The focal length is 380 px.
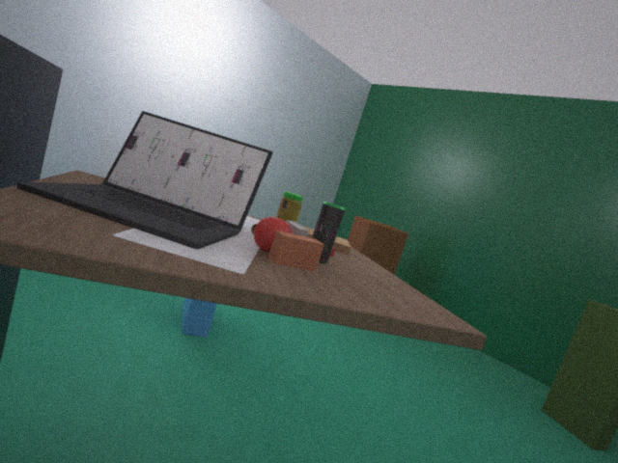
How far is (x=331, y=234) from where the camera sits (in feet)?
2.746

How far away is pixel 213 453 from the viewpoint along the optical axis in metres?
1.434

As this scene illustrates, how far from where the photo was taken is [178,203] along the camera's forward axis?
2.914 ft

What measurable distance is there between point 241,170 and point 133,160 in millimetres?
264

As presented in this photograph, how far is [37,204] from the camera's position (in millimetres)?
612

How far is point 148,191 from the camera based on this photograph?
0.895 metres

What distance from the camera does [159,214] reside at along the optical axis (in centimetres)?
76.3

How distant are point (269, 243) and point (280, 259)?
56 millimetres

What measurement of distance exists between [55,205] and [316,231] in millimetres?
491

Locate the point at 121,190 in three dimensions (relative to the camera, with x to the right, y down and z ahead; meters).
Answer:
(-0.445, -0.097, 0.895)

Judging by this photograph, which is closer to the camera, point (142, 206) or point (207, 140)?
point (142, 206)

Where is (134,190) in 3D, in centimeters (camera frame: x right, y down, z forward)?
(-41.3, -9.7, 89.6)

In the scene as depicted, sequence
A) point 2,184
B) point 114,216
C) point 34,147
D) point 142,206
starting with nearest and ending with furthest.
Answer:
point 114,216 < point 142,206 < point 2,184 < point 34,147

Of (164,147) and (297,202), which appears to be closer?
(164,147)

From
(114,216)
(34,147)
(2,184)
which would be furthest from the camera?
(34,147)

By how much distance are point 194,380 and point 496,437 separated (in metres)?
1.751

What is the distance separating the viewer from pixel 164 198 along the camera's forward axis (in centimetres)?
89.1

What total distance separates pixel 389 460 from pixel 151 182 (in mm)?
1589

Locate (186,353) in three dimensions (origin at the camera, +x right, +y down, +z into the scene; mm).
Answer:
(-662, 662, 2050)

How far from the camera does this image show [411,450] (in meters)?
1.827

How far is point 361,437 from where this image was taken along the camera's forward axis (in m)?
1.809

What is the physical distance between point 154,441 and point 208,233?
1094mm

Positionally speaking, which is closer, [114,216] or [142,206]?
[114,216]
